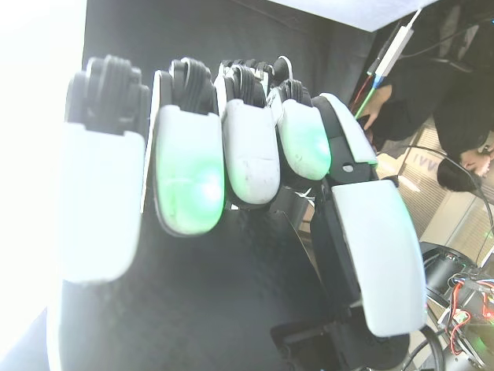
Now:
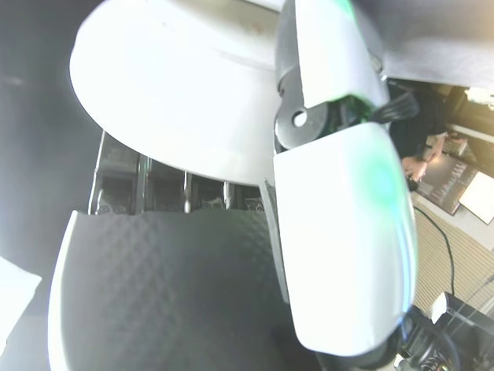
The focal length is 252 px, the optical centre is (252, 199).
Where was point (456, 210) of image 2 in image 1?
out of view
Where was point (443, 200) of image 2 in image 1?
out of view
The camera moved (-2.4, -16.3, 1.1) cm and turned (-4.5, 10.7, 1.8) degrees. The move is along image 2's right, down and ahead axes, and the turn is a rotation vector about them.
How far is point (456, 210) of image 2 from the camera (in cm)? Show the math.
In image 1: out of view, so can't triangulate
Estimated depth: about 196.8 cm
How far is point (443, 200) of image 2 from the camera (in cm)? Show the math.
In image 1: out of view, so can't triangulate
Estimated depth: about 207.2 cm
